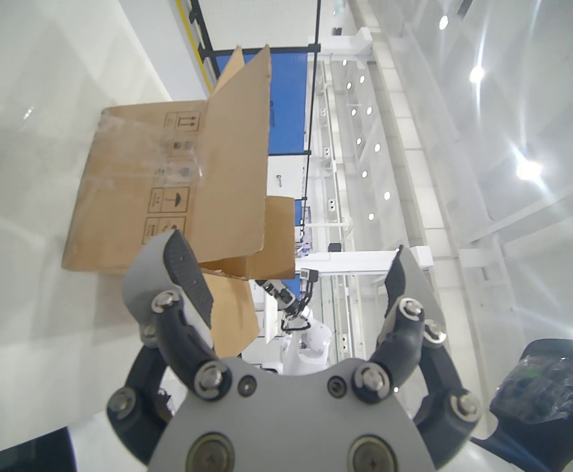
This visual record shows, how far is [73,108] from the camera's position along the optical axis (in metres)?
0.252

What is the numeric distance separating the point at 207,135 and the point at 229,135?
0.045 metres

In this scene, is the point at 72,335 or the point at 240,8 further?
the point at 240,8

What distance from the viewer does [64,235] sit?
0.240 m

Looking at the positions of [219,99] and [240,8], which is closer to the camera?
[219,99]

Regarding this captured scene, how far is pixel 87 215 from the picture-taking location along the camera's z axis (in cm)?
24.2

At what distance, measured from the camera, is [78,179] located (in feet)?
0.847

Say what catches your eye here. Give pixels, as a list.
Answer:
- dark wrapped packet (532, 389)

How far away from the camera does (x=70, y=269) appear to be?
231 millimetres

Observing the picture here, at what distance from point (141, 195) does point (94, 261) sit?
88 millimetres

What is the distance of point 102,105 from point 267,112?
279mm

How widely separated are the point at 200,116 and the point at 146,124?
0.077 meters

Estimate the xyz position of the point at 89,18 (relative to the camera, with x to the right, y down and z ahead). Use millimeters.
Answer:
(-281, -301, 253)

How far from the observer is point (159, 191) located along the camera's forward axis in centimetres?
24.6

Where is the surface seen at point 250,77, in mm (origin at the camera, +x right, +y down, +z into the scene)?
(-46, -170, 224)

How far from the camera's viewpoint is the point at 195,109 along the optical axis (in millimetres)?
282

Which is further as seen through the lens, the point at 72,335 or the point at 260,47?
the point at 260,47

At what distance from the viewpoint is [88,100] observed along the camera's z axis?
27.2 centimetres
